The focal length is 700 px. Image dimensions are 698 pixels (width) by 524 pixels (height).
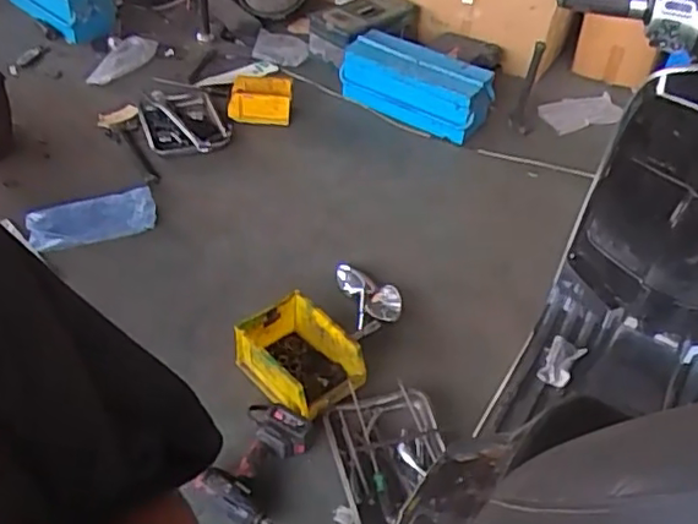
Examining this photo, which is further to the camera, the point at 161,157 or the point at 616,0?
the point at 161,157

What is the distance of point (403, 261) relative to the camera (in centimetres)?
207.7

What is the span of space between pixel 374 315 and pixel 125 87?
136.9 cm

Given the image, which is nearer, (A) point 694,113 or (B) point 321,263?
(A) point 694,113

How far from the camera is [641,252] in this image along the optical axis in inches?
50.52

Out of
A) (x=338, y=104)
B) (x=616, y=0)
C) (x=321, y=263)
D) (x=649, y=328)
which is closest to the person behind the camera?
(x=616, y=0)

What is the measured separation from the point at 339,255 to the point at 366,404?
60.9 centimetres

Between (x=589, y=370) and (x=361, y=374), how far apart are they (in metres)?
0.542

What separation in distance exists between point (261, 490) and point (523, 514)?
42.20 inches

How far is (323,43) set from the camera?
2.844 metres

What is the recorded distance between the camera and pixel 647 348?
1306mm

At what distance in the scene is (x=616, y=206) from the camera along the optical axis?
1.281m

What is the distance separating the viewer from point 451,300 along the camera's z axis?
2.012 metres

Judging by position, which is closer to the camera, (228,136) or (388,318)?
(388,318)

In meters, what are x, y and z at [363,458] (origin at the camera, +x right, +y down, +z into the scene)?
(0.031, 0.428, 1.527)

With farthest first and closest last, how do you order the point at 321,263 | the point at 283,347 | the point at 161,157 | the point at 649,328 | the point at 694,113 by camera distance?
the point at 161,157, the point at 321,263, the point at 283,347, the point at 649,328, the point at 694,113

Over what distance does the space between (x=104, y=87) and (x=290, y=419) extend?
1.578 metres

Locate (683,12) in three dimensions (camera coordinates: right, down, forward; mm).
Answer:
(420, -313, 879)

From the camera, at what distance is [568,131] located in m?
2.606

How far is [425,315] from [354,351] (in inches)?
14.90

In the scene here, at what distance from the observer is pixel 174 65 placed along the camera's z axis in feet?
9.116

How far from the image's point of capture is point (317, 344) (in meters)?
1.740

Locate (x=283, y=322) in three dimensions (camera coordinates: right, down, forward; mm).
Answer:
(-160, 148, 1710)
